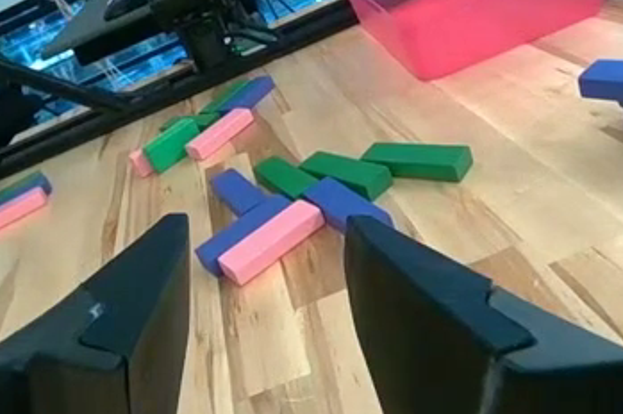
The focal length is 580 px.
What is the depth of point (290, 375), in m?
0.301
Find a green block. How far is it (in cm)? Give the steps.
Pixel: (438, 163)
Opposite edges: (363, 159), (470, 164)
Apparent size = sqrt((470 - 363)^2 + (164 - 159)^2) = 107 px
Real size: about 7.5 cm
Depth = focal length * real size / apparent size = 580 * 7.5 / 107 = 40.7 cm
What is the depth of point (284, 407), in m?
0.285
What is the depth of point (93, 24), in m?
1.189
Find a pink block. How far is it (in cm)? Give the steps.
Pixel: (299, 220)
Opposite edges: (227, 273), (316, 207)
Apparent size = sqrt((316 - 227)^2 + (273 - 207)^2) = 111 px
Real size: about 7.5 cm
Depth = focal length * real size / apparent size = 580 * 7.5 / 111 = 39.2 cm
